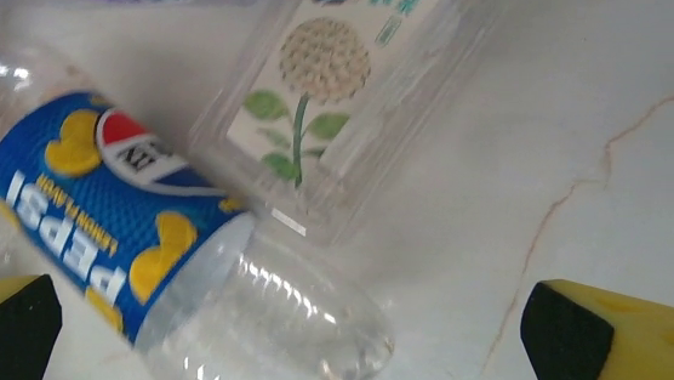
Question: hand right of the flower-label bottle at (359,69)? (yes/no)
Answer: no

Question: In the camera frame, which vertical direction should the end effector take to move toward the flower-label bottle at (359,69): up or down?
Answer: up

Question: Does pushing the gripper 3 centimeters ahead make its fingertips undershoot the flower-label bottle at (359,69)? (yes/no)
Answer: yes

